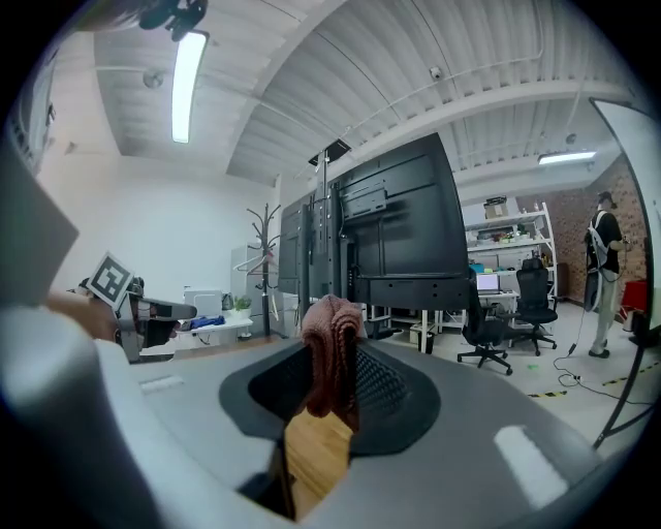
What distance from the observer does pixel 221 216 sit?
6.592ft

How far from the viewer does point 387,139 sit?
1569 mm

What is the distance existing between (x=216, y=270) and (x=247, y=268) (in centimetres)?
120.0

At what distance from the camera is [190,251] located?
1.674 metres

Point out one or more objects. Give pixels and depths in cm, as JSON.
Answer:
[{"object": "cloth", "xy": [332, 349], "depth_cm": 9.3}]

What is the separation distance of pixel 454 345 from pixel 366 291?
2.152 metres

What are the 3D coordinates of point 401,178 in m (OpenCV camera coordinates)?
(0.274, -0.336, 0.544)

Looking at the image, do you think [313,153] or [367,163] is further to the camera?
[313,153]

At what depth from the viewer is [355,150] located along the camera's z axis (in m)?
1.946

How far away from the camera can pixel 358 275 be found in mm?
655

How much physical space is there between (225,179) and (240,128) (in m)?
1.068

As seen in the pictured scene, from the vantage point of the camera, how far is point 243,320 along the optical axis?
1.162m

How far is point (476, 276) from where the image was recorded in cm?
117.3

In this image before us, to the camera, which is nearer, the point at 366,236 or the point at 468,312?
the point at 366,236

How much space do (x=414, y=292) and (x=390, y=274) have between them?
112 mm

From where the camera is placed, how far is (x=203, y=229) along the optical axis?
5.976ft

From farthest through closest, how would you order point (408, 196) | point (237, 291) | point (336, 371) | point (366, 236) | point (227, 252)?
point (227, 252) → point (237, 291) → point (366, 236) → point (408, 196) → point (336, 371)

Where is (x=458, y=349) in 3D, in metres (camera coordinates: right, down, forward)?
(1.642, 1.133, 1.543)
